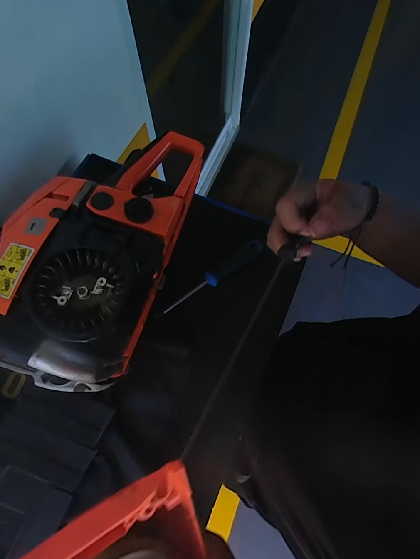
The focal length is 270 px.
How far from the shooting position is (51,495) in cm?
33.8

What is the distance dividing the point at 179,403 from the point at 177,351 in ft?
0.239

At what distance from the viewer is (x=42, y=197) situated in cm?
34.3

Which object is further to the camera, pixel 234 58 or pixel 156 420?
pixel 234 58

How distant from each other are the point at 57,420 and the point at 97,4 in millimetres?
699

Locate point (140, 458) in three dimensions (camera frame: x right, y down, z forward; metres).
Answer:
(-0.091, 0.236, 0.361)

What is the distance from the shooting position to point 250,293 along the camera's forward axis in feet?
1.437

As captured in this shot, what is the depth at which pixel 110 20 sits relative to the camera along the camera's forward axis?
53.3 cm

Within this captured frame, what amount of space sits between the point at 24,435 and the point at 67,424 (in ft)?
0.167

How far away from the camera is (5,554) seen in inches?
12.49

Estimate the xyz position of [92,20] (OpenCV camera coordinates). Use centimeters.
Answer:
(-21.8, -48.4, 51.2)

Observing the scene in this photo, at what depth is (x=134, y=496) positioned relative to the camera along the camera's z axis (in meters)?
0.153

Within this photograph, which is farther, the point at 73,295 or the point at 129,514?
the point at 73,295

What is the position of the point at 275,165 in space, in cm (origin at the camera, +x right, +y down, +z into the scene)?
(36.6, -63.9, 154.3)

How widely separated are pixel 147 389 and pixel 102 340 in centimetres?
14.0

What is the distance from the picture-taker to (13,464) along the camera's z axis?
0.338 meters

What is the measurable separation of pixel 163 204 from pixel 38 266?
16.3 cm

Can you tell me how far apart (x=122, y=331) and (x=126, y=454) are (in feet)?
0.585

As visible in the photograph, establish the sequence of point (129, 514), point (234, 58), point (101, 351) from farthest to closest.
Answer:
point (234, 58) → point (101, 351) → point (129, 514)

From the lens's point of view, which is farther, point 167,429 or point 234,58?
point 234,58

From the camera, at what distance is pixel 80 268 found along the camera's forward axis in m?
0.315

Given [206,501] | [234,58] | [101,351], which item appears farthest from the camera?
[234,58]

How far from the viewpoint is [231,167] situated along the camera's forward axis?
1585 mm
